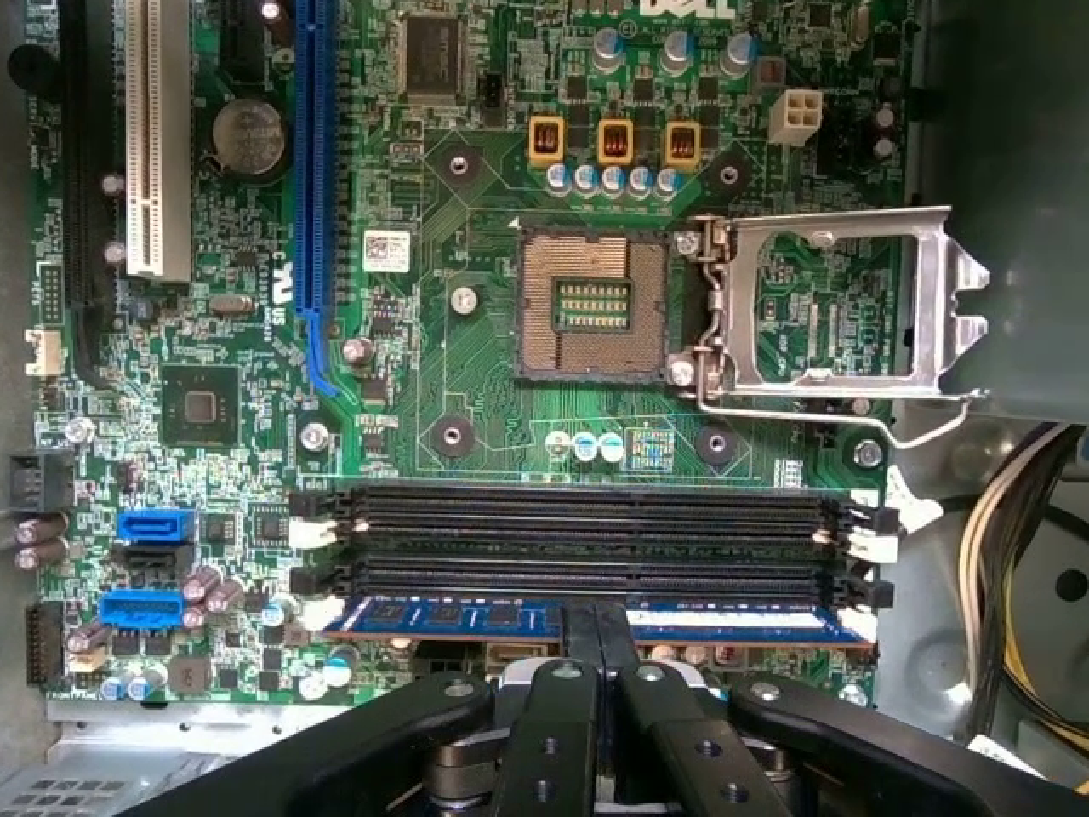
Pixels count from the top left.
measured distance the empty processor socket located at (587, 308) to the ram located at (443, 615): 9.1 cm
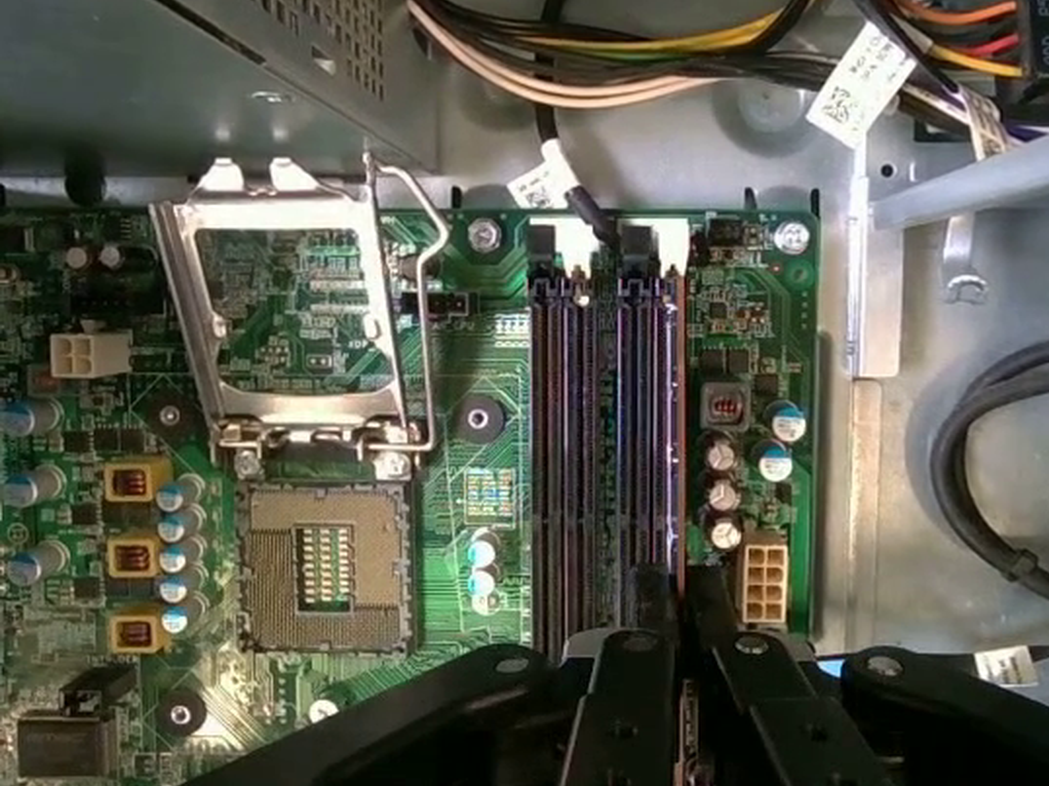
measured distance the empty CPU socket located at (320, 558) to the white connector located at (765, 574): 10.6 cm
